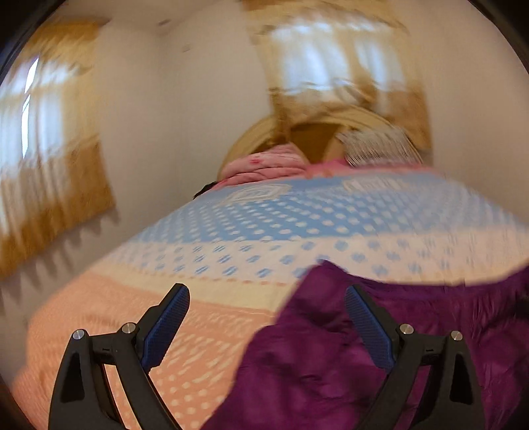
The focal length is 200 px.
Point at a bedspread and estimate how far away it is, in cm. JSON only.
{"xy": [241, 245], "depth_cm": 49.2}
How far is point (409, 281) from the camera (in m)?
0.26
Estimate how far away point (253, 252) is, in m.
0.45
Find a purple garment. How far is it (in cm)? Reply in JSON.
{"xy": [307, 372], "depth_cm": 15.7}
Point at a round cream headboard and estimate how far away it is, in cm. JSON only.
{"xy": [359, 118], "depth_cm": 132.1}
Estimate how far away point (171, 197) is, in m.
1.94
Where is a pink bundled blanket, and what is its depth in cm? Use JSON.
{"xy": [280, 161], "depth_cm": 127.5}
